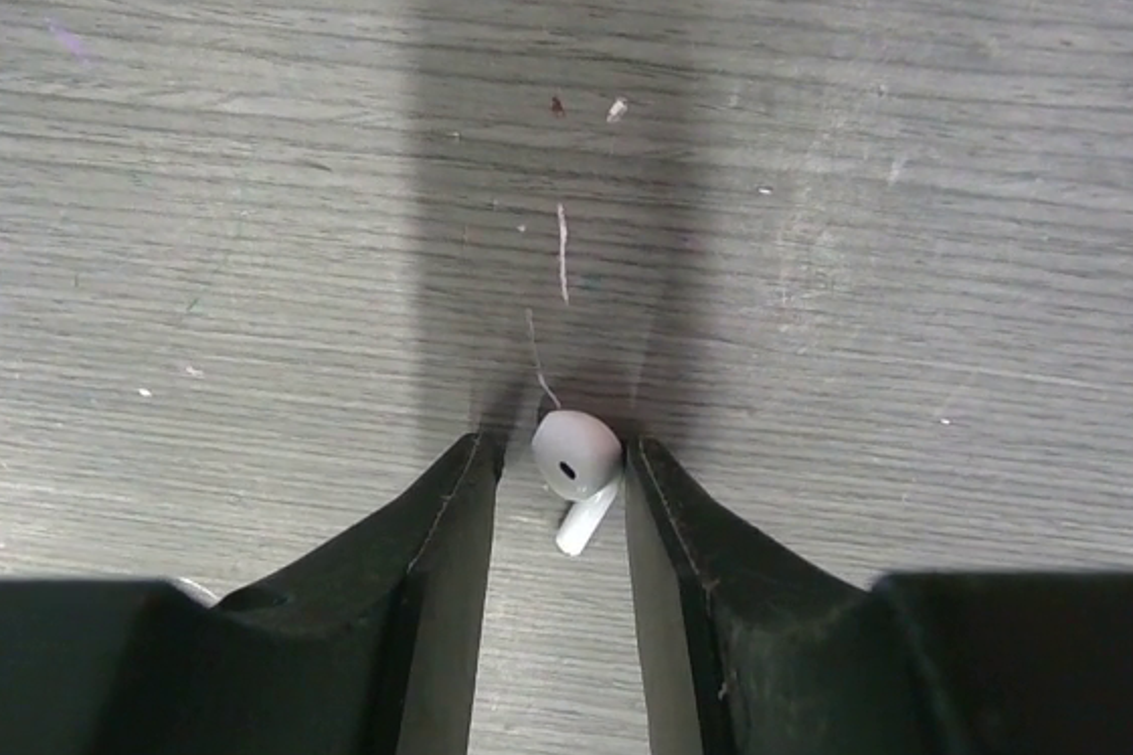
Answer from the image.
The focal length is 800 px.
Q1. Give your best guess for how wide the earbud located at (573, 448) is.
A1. 15 mm

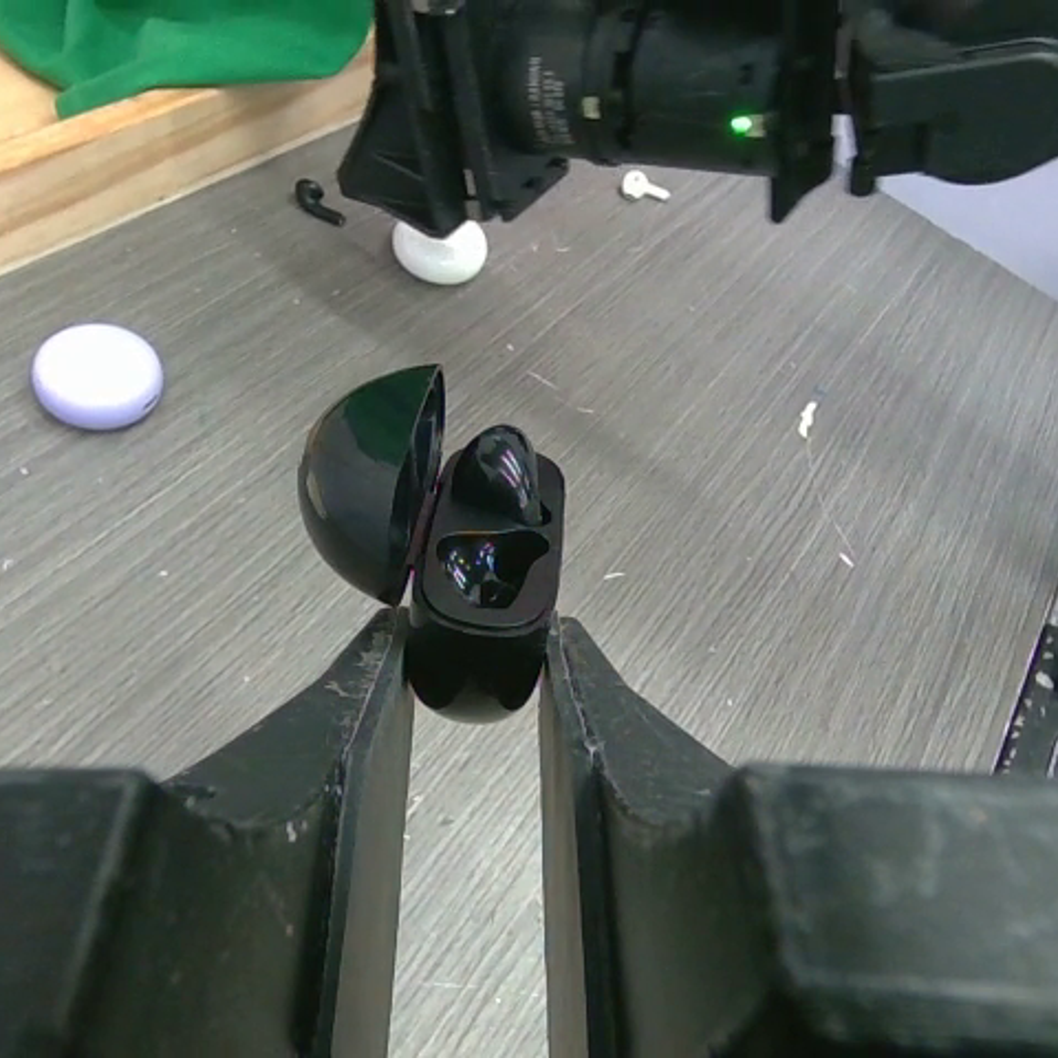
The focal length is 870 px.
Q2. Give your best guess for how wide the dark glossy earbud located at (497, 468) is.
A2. 12 mm

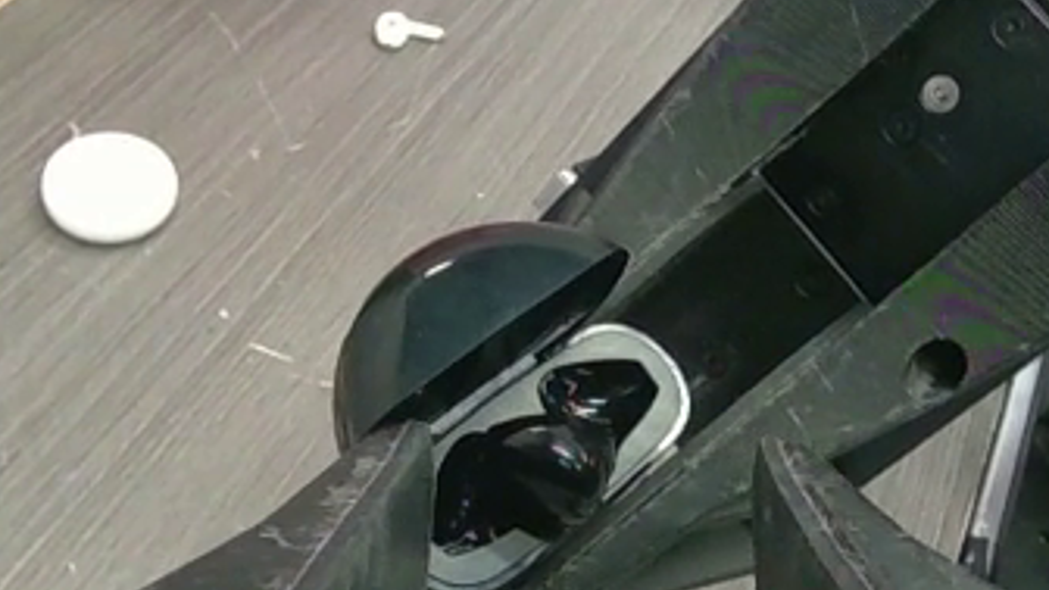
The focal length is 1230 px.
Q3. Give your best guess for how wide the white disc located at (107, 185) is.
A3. 50 mm

